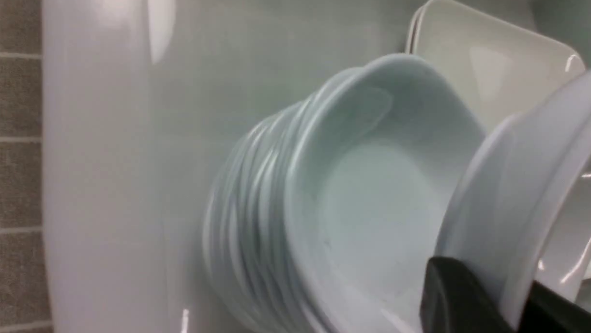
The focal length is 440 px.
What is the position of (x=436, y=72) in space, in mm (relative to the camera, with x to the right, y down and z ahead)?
(61, -40, 189)

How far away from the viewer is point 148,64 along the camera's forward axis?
0.28m

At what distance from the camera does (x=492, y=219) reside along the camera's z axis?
10.2 cm

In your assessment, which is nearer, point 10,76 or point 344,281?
point 344,281

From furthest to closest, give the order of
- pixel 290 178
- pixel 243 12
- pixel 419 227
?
pixel 243 12 → pixel 419 227 → pixel 290 178

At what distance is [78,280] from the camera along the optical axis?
0.24 metres

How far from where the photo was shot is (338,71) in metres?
0.35

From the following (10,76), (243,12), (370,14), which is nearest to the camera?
(10,76)

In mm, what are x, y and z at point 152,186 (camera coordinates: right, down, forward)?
(-87, 12, 267)

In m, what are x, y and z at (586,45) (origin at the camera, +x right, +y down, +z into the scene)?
(0.304, -0.127, 0.458)

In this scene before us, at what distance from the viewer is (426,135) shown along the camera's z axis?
20.2 centimetres

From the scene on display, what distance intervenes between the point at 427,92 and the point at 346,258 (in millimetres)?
80

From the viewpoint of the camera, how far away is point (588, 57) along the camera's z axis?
0.46 m

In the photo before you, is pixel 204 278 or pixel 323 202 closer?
pixel 323 202

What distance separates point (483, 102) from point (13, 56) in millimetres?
361

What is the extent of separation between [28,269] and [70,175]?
54mm

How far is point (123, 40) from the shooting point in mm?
273

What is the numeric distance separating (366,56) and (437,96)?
18.2 centimetres

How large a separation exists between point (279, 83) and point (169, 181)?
108mm

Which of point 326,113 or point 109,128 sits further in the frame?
point 109,128

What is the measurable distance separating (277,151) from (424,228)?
3.03 inches

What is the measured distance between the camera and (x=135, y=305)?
0.25 meters

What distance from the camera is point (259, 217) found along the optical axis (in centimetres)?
16.7
